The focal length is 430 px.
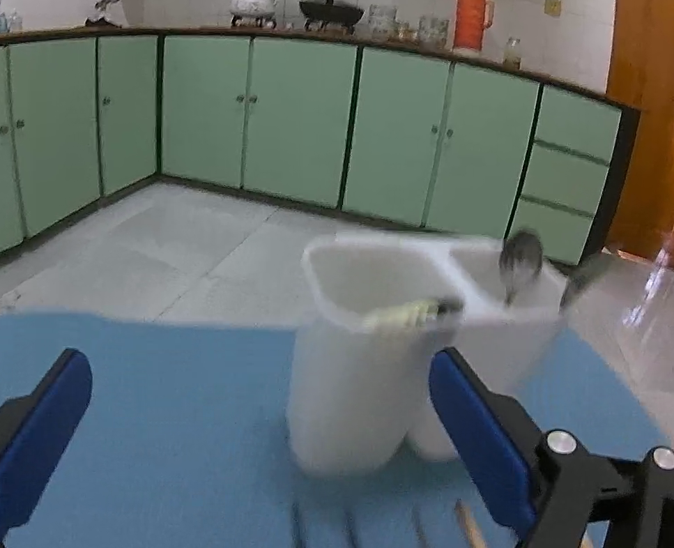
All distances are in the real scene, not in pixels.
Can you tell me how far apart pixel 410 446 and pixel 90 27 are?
1753 millimetres

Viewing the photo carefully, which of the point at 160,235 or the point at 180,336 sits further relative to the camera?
the point at 160,235

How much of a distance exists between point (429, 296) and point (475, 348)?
0.130 ft

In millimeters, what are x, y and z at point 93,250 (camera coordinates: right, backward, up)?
(-857, -1339, 73)

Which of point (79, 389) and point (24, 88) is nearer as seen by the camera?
point (79, 389)

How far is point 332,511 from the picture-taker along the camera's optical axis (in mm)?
214

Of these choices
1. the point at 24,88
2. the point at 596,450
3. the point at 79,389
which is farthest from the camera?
the point at 24,88

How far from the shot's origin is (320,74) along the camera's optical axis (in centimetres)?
159.5

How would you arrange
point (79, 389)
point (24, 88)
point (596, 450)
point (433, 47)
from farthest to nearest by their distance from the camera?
point (433, 47) → point (24, 88) → point (596, 450) → point (79, 389)

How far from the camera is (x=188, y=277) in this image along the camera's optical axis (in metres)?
1.302

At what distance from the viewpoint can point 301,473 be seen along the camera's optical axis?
233 millimetres

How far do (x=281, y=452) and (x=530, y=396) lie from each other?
207 mm

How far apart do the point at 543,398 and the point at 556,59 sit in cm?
209.8

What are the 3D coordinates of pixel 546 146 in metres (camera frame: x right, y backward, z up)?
(0.853, -1.507, 0.478)

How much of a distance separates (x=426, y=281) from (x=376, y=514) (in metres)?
0.134

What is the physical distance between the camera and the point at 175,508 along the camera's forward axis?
0.194 m

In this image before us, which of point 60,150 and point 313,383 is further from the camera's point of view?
point 60,150

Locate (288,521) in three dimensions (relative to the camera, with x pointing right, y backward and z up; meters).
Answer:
(-0.021, -0.204, -0.135)

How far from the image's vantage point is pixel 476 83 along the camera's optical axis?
1466 mm

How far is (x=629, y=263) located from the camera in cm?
202.8

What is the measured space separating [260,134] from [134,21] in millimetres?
1284

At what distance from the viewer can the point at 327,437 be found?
215mm

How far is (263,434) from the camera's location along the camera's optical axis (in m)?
0.254
